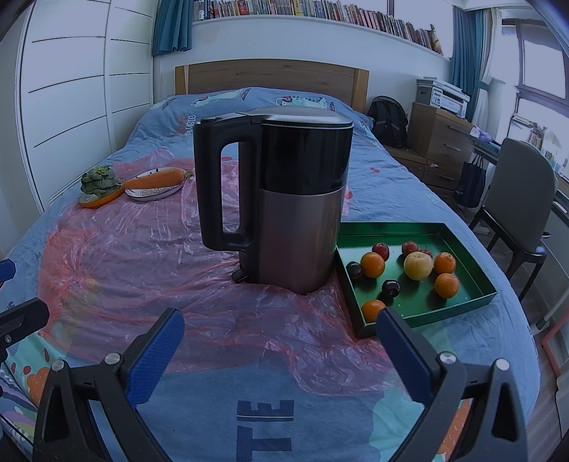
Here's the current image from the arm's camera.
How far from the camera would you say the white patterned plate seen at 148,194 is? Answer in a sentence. It's about 0.522 meters away.
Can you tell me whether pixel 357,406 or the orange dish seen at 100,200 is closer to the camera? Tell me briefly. Looks like pixel 357,406.
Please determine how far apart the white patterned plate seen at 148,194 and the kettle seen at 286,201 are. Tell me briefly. Best guess: 0.457 meters.
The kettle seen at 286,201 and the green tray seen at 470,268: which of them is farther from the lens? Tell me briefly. Looks like the green tray.
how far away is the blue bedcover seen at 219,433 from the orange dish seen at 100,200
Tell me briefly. 0.628 meters
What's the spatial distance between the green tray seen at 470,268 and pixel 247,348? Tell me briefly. Estimated: 0.440 meters.
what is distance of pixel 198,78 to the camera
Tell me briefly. Close to 1.478 meters.
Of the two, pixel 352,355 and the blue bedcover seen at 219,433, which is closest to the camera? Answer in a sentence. That would be the blue bedcover seen at 219,433.
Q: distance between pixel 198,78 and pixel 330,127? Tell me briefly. Around 1.866 meters, point to point.
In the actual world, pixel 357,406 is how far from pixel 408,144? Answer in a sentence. They're about 2.049 meters apart.
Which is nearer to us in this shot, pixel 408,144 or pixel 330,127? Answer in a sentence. That's pixel 330,127.
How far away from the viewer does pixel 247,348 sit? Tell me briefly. Roughly 0.232 meters from the viewpoint.
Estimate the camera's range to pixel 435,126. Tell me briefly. Roughly 1.307 meters.
